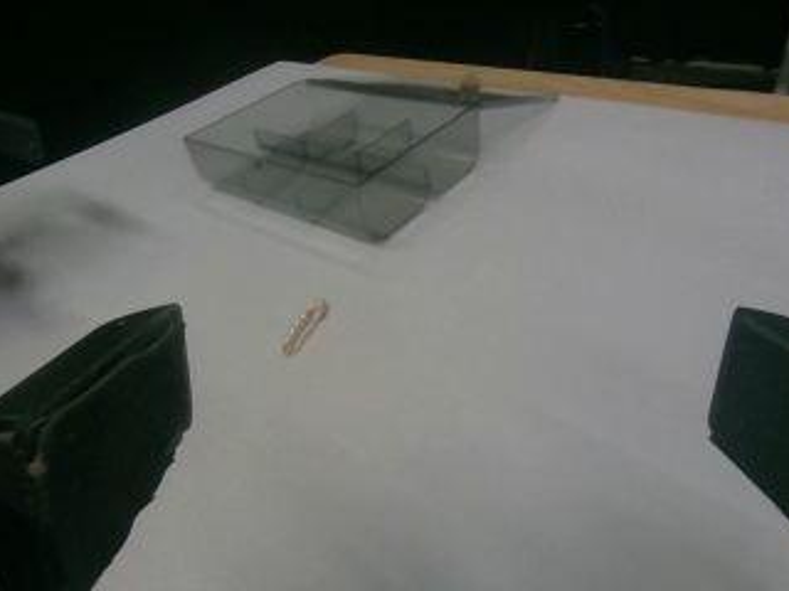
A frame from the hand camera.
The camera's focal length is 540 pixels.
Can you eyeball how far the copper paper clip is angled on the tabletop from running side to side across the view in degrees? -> 69 degrees.
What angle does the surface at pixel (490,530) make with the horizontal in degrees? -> 0 degrees.
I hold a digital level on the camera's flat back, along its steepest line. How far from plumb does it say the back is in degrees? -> 40 degrees.
